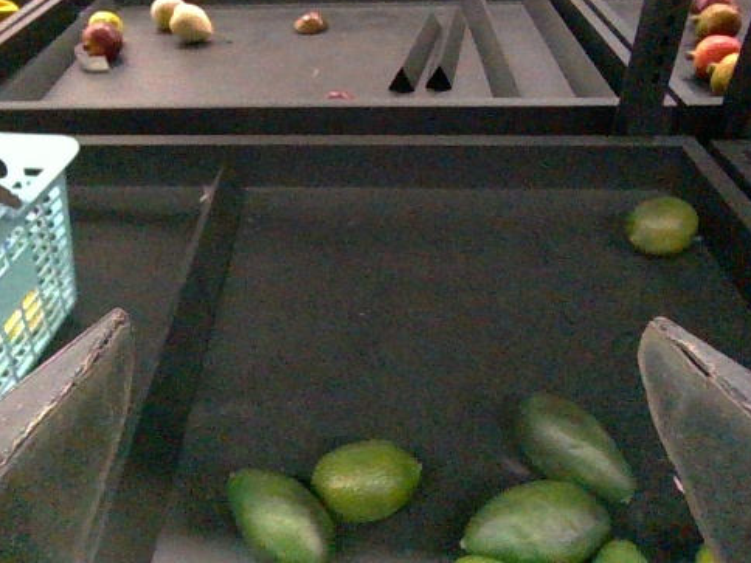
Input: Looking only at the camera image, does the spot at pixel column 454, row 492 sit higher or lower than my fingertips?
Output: lower
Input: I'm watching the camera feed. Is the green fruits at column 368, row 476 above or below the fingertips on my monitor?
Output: below
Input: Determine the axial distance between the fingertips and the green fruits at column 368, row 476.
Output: 22.1 cm
